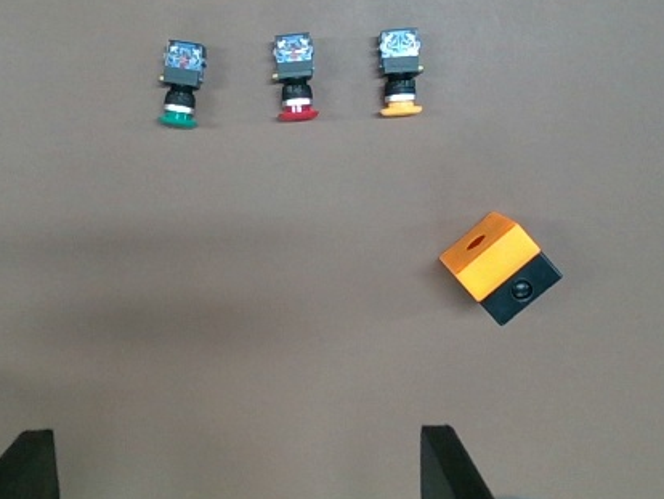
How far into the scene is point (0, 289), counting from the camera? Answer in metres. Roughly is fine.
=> 0.63 metres
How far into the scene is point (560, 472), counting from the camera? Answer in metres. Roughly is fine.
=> 0.70 metres
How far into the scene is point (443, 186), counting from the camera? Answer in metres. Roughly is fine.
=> 0.63 metres
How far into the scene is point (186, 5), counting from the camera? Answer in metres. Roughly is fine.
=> 0.58 metres
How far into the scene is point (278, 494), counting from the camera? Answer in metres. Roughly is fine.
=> 0.70 metres
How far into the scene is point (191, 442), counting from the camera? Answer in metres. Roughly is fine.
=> 0.68 metres
